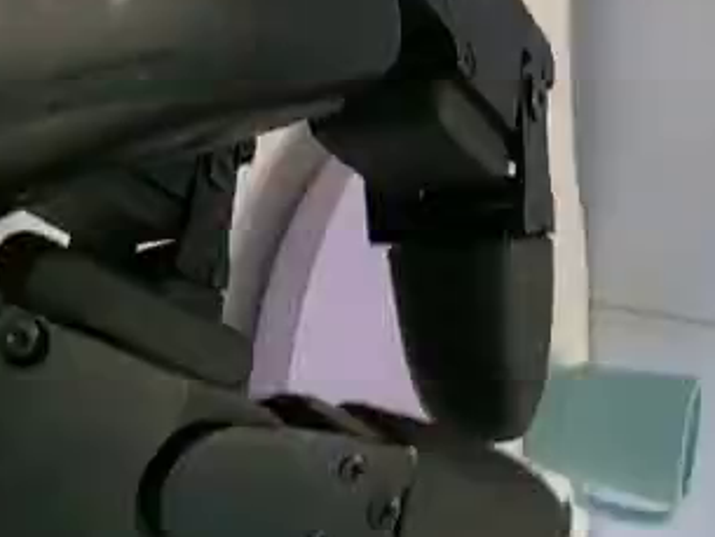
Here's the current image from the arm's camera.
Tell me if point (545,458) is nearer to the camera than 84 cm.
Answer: yes
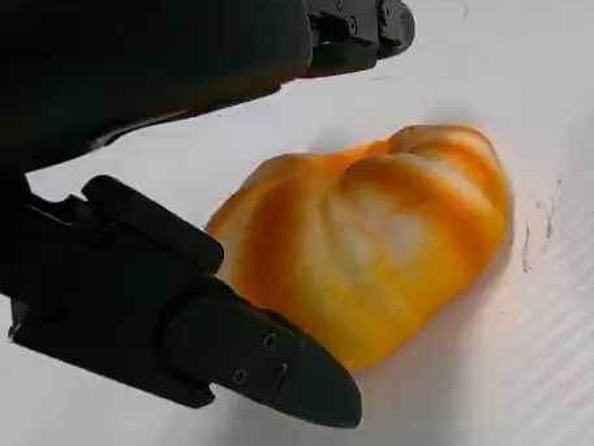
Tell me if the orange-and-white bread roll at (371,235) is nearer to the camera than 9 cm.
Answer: no
